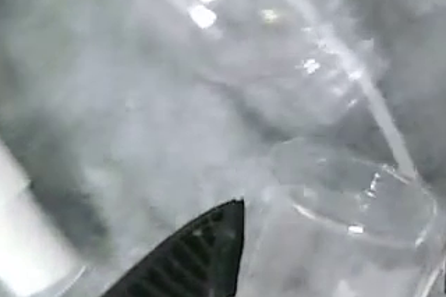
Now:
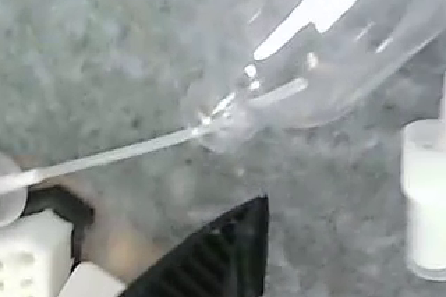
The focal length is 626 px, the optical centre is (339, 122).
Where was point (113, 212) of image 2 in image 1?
out of view
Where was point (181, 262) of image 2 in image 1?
on the gripper
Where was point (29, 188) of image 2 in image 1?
out of view
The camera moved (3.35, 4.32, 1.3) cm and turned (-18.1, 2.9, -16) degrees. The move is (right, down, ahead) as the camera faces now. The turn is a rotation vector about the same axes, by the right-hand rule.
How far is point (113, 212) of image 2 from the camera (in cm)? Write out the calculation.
Same point in image 1: out of view, so can't triangulate
Depth ≈ 20.0 cm
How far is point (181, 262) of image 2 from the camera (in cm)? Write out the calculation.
Same point in image 1: it moves with the camera, so can't triangulate
Depth ≈ 10.8 cm
